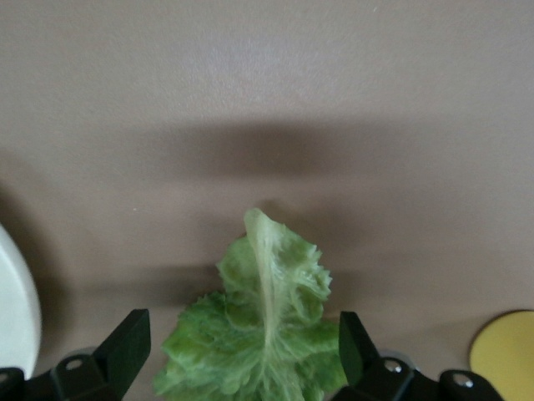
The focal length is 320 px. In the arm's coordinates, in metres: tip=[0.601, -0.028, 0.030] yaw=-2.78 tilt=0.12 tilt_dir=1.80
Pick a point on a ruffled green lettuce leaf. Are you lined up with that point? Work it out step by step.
Ruffled green lettuce leaf: at (259, 335)
Spot straight below the gripper: (250, 299)
Gap right in the picture ≈ 0.005 m
Gap up in the picture ≈ -0.024 m
Picture right, in the arm's axes = (cos(yaw), sin(yaw)) = (cos(-2.78), sin(-2.78)) = (-0.935, -0.354)
Picture up, in the arm's axes = (-sin(yaw), cos(yaw)) = (0.354, -0.935)
Move = gap right × picture right + gap up × picture up = 0.005 × (-0.935, -0.354) + (-0.024) × (0.354, -0.935) = (-0.013, 0.021) m
New position = tip + move = (0.601, -0.028) + (-0.013, 0.021) = (0.588, -0.007) m
Length of the move = √((-0.013)² + 0.021²) = 0.025 m
Lined up (within 0.02 m)? 0.025 ≥ 0.02, so no
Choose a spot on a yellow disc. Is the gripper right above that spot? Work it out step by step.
Yellow disc: at (505, 355)
Spot straight below the gripper: (250, 299)
Gap right in the picture ≈ 0.146 m
Gap up in the picture ≈ -0.034 m
Picture right, in the arm's axes = (cos(yaw), sin(yaw)) = (cos(-2.78), sin(-2.78)) = (-0.935, -0.354)
Picture up, in the arm's axes = (-sin(yaw), cos(yaw)) = (0.354, -0.935)
Move = gap right × picture right + gap up × picture up = 0.146 × (-0.935, -0.354) + (-0.034) × (0.354, -0.935) = (-0.149, -0.020) m
New position = tip + move = (0.601, -0.028) + (-0.149, -0.020) = (0.452, -0.048) m
Length of the move = √((-0.149)² + (-0.020)²) = 0.150 m
Lined up (within 0.02 m)? 0.150 ≥ 0.02, so no
